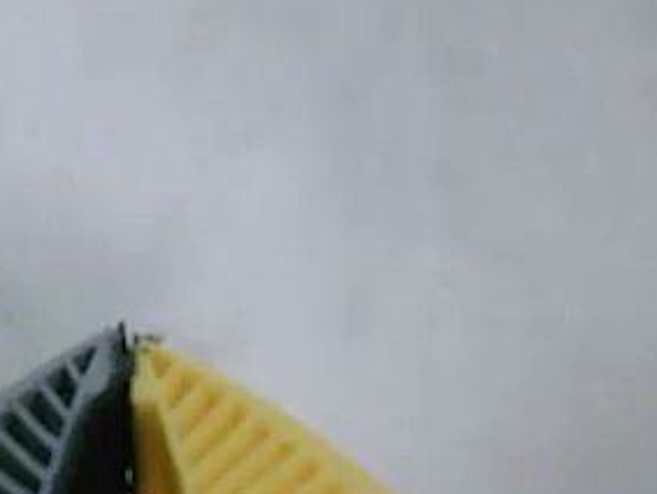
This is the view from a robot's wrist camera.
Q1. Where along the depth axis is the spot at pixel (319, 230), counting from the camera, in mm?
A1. 147

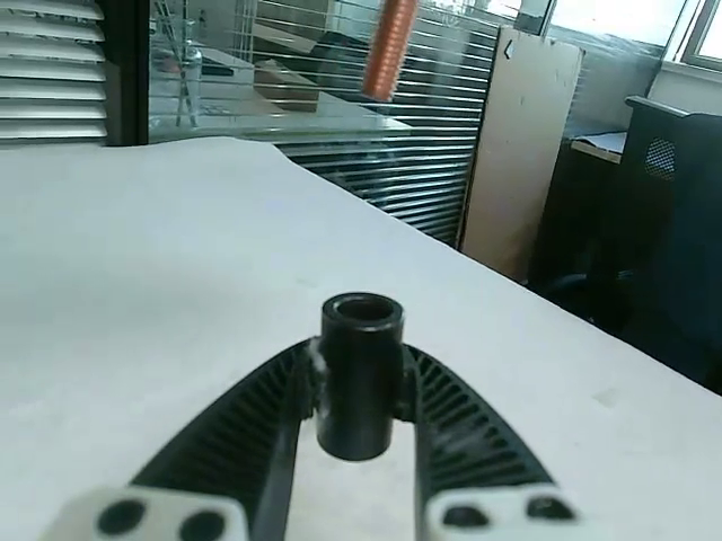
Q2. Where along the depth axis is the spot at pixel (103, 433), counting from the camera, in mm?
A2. 262

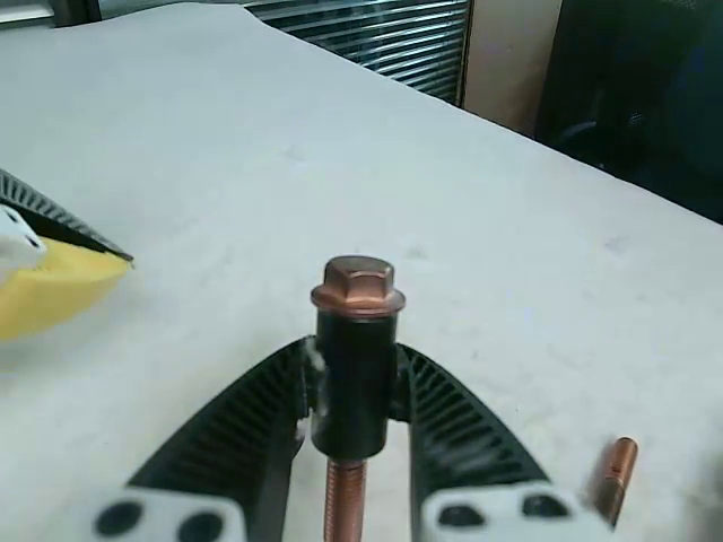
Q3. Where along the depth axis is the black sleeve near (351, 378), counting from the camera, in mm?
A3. 116

